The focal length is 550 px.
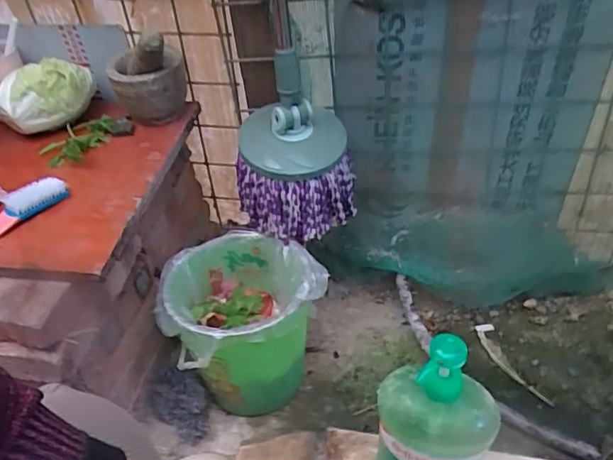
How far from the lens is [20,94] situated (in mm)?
796

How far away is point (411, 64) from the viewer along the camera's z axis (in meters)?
0.762

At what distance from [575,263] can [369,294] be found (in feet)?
1.165

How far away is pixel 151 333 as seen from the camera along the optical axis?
2.779 feet

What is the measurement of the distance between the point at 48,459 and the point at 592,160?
2.794 ft

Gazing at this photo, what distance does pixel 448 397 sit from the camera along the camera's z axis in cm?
49.6

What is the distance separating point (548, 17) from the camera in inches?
27.73

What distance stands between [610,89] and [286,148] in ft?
1.510

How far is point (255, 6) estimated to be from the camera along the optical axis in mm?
719

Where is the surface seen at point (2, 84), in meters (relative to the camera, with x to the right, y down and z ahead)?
(-0.447, -0.214, 0.803)

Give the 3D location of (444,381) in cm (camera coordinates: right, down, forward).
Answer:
(12.4, 13.6, 49.1)

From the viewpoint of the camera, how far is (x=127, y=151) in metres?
0.816

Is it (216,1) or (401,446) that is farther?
(216,1)

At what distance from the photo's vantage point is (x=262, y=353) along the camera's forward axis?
71.4 centimetres

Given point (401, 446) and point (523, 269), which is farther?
point (523, 269)

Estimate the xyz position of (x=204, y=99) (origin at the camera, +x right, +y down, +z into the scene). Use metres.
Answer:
(-0.167, -0.213, 0.895)

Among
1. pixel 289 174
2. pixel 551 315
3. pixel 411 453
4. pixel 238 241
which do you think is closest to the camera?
pixel 411 453

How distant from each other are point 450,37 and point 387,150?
23.4 cm

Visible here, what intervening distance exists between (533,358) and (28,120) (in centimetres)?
86.2

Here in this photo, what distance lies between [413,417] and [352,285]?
482 mm

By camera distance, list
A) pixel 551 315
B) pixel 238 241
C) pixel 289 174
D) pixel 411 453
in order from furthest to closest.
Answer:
pixel 551 315, pixel 238 241, pixel 289 174, pixel 411 453

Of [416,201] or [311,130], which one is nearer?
[311,130]

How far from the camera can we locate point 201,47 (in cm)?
82.3
